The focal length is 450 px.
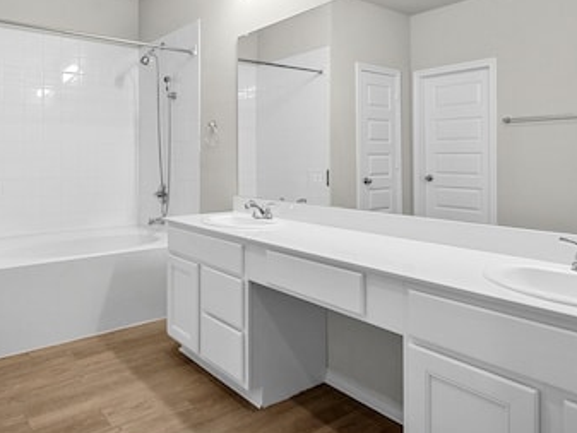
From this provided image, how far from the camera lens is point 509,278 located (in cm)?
139

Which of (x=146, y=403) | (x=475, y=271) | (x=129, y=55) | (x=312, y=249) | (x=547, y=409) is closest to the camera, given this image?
(x=547, y=409)

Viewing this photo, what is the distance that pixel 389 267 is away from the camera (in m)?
1.46

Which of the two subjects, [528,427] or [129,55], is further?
[129,55]

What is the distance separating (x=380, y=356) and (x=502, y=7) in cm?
147

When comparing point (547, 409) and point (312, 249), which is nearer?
point (547, 409)

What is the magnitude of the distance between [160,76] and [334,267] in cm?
267

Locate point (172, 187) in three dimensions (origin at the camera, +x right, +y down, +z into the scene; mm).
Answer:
(-970, -246, 3541)

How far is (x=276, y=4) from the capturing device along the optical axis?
7.96 ft

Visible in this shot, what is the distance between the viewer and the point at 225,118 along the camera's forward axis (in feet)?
9.53

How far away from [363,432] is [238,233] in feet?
3.06

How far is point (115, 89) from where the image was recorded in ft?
12.1

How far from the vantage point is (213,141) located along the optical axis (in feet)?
9.95

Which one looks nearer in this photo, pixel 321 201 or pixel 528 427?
pixel 528 427

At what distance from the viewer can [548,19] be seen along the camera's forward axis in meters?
1.54

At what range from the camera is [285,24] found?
237cm

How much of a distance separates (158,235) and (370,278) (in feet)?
8.51

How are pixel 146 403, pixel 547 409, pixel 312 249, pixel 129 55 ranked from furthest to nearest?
pixel 129 55 > pixel 146 403 > pixel 312 249 > pixel 547 409

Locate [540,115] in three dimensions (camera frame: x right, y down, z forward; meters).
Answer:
(0.80, -0.34, 1.60)

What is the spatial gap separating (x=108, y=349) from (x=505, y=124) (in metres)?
2.27

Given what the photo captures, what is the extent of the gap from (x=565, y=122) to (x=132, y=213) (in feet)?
10.9

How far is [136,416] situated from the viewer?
1.95m

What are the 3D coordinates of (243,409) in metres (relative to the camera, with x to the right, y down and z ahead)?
(-0.22, 0.84, 2.08)
